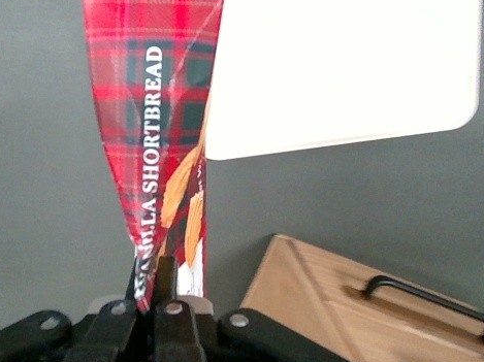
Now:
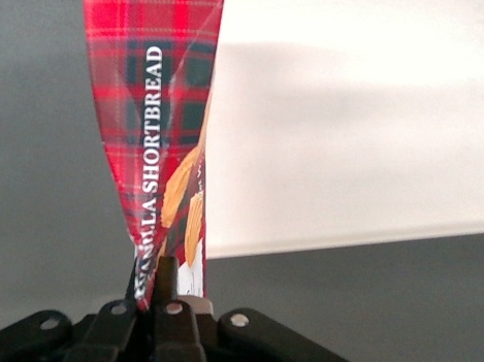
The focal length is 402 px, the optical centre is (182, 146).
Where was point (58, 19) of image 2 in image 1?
out of view
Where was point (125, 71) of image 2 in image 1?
moved
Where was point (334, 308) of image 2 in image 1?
[327, 195]
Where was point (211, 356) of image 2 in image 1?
on the gripper
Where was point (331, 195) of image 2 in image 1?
[320, 109]
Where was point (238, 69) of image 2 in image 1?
[254, 22]
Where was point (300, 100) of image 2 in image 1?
[296, 42]
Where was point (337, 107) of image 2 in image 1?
[321, 47]
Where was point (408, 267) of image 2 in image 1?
[377, 162]
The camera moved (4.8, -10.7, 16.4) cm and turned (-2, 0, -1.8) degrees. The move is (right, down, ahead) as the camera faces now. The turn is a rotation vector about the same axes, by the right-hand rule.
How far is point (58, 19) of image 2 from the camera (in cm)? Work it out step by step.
Same point in image 1: out of view, so can't triangulate
Estimated depth: about 32.8 cm
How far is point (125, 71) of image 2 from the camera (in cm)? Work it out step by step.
Same point in image 1: it moved, so can't triangulate
Estimated depth: about 11.5 cm
